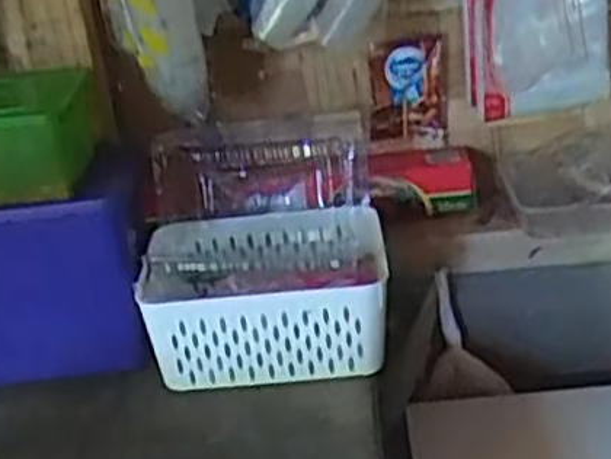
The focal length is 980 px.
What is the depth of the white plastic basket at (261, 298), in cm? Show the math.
Edges: (134, 298), (385, 298)
Physical span ≈ 22.0 cm
Span in pixels = 385 − 134 = 251 px
Depth = focal length × physical span / span in pixels = 980 × 22.0 / 251 = 85.9 cm
